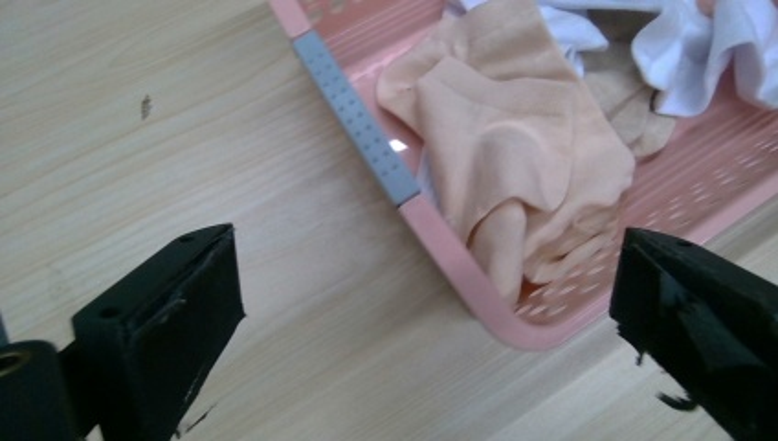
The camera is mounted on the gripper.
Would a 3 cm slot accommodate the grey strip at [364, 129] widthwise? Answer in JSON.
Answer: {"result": true}
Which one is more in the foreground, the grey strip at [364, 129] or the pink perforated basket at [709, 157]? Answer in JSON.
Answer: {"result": "grey strip"}
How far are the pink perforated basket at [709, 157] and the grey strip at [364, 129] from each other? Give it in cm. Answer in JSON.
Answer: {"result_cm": 21}
